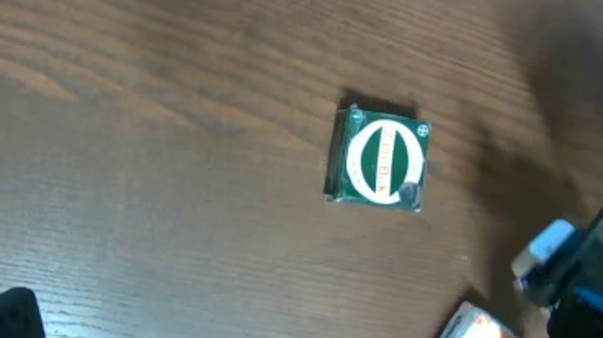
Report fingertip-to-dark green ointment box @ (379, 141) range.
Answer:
27.2 cm
